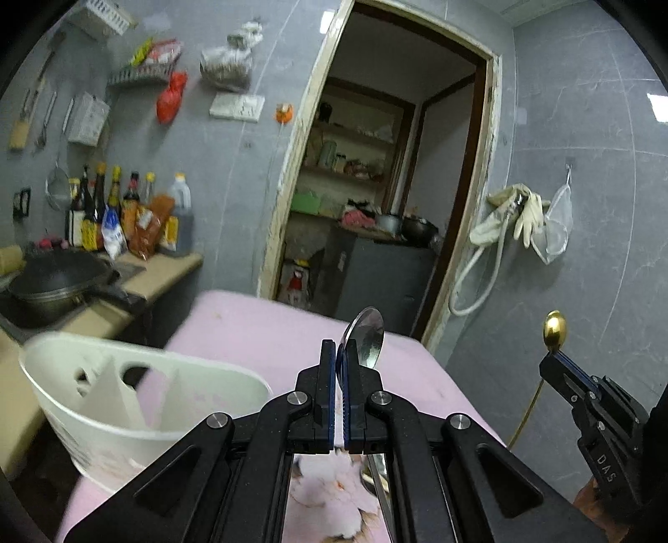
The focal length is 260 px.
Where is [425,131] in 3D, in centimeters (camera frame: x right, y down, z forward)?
(70.6, -117.9, 167.1)

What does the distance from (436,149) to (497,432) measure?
5.530 ft

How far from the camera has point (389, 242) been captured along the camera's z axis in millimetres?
1275

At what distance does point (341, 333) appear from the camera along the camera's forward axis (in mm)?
497

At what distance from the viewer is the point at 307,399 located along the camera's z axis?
0.256 ft

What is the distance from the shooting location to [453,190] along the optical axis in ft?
4.169

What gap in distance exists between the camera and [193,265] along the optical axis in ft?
2.234

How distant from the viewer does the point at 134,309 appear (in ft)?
0.927

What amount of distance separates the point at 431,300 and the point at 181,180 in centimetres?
107.6

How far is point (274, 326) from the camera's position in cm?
44.6

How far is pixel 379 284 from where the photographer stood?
1316 millimetres

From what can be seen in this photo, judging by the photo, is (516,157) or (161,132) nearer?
(161,132)

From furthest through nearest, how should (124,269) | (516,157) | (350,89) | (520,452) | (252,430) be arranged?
(350,89) → (516,157) → (520,452) → (124,269) → (252,430)

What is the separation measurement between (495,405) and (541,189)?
2.648ft

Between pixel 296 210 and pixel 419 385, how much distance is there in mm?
1739

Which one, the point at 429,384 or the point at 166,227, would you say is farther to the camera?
the point at 166,227

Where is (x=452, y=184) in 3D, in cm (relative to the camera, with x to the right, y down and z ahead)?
(67.1, -55.5, 128.4)
